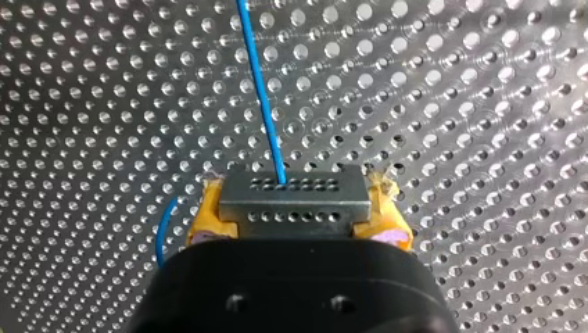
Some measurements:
1. please estimate depth for pixel (246, 275)
A rough figure will do.
roughly 80 millimeters
2. which one closer to camera, pixel (210, 289) or pixel (36, 108)?
pixel (210, 289)
3. Which object, pixel (412, 29) or the connector located at (296, 188), has more distance to the camera?
pixel (412, 29)
4. From the camera's point of view, which is nearer: pixel (480, 161) or pixel (357, 174)?
pixel (357, 174)
5. What is the depth value of the desk located at (451, 104)? A rough figure will do.
roughly 254 millimeters
6. Could you estimate how far pixel (502, 101) is from the camera? A rough figure will do.
roughly 246 millimeters
